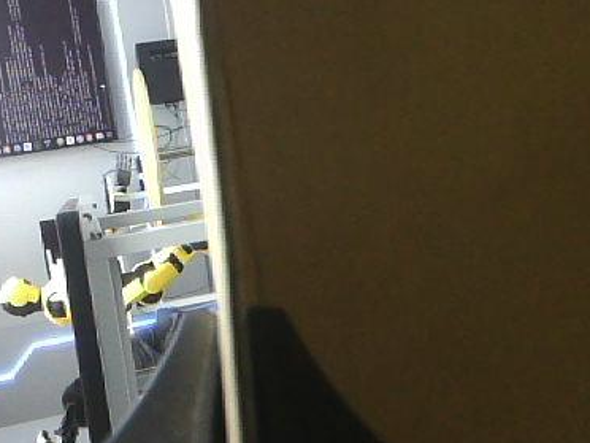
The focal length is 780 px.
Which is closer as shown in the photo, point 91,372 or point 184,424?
point 184,424

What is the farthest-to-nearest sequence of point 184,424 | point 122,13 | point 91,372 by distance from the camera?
1. point 122,13
2. point 91,372
3. point 184,424

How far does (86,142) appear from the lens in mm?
5633

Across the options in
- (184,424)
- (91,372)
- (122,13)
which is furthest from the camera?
(122,13)

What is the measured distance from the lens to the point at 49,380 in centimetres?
574.3

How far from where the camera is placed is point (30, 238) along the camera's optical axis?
5.62 meters

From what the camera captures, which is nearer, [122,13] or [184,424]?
[184,424]

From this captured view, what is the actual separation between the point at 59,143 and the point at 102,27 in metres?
0.91

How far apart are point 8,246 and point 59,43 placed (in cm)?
152.6

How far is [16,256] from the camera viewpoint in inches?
220.47

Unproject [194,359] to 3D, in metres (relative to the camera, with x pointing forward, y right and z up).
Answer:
(0.100, -0.013, -0.017)

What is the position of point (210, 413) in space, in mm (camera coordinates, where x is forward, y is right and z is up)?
(89, -10, -21)

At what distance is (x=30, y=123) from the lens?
5.54m

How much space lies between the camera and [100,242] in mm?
1715

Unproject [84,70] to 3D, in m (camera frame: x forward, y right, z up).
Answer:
(5.605, -1.543, 1.108)

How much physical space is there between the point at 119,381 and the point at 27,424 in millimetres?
4295

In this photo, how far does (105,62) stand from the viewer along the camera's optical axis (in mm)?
5640

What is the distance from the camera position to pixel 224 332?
108mm

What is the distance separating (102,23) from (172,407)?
5.87 m

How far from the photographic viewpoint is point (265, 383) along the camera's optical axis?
0.10 m

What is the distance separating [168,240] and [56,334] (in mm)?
4457

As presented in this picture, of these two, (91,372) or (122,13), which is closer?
(91,372)

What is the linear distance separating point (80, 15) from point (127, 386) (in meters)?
4.36
